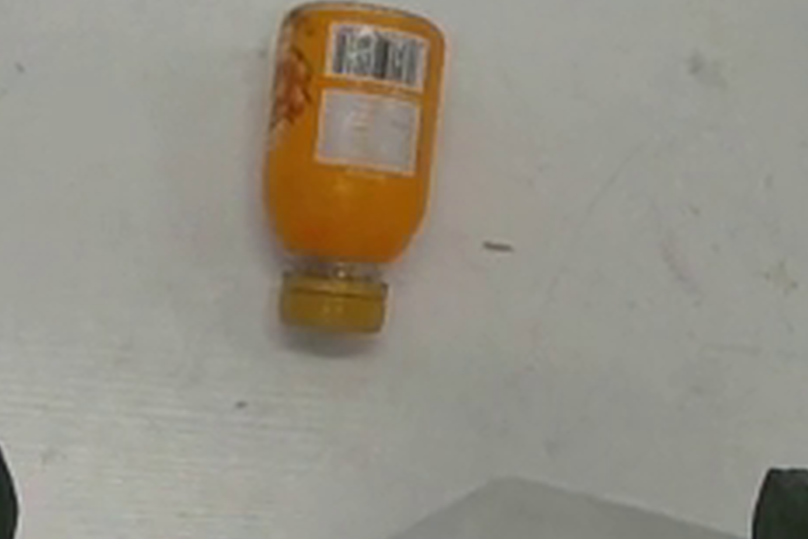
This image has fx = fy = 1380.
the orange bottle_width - 5.8 cm
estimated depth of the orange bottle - 49.1 cm
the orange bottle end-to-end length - 11.7 cm
